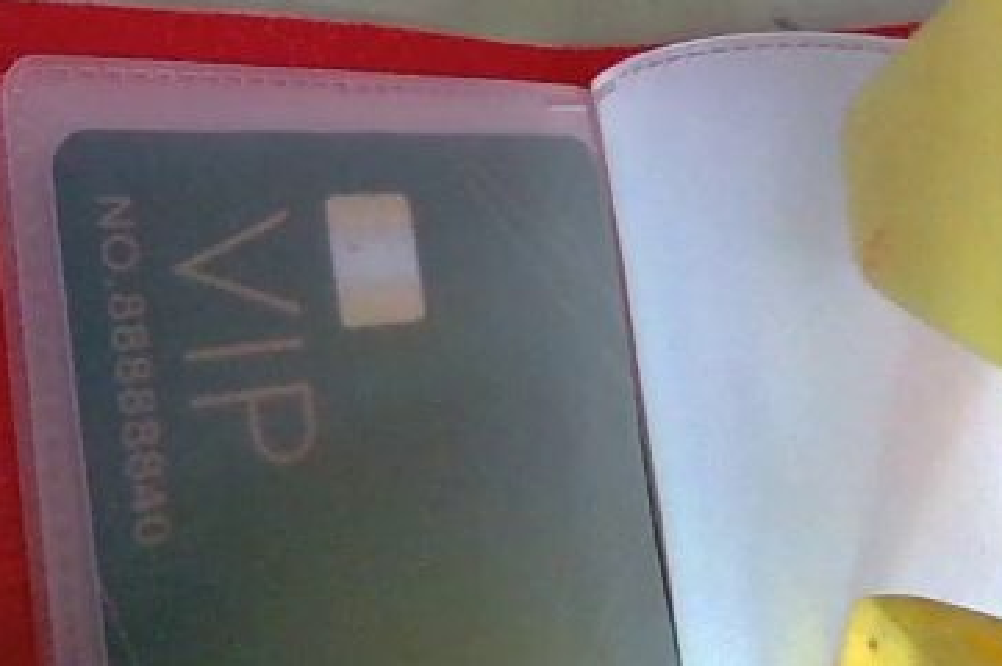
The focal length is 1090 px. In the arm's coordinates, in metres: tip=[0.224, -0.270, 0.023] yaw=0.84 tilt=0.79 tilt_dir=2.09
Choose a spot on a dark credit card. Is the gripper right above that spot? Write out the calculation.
Dark credit card: at (392, 625)
Where the gripper would land: (431, 584)
Error right in the picture ≈ -0.004 m
Error up in the picture ≈ -0.003 m
Picture right, in the arm's axes = (cos(yaw), sin(yaw)) = (cos(0.84), sin(0.84)) = (0.667, 0.745)
Picture up, in the arm's axes = (-sin(yaw), cos(yaw)) = (-0.745, 0.667)
Move = error right × picture right + error up × picture up = -0.004 × (0.667, 0.745) + (-0.003) × (-0.745, 0.667) = (0.000, -0.005) m
Goal = tip + move = (0.224, -0.270) + (0.000, -0.005) = (0.224, -0.275) m
Length of the move = √(0.000² + (-0.005)²) = 0.005 m
Lined up (within 0.02 m)? 0.005 < 0.02, so yes
